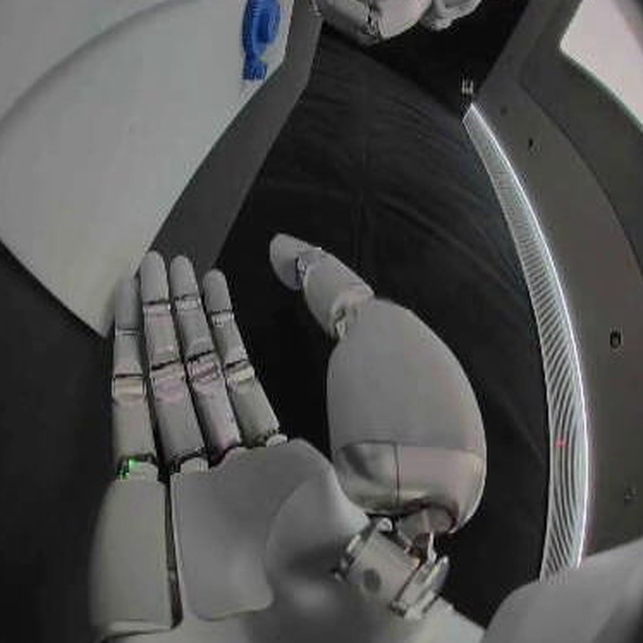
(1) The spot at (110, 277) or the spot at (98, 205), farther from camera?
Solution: the spot at (110, 277)
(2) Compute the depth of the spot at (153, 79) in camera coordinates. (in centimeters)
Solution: 7 cm
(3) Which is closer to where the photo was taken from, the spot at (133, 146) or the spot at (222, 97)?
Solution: the spot at (133, 146)
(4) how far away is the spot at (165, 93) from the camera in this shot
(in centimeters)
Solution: 8 cm
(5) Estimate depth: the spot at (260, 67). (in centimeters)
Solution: 17 cm
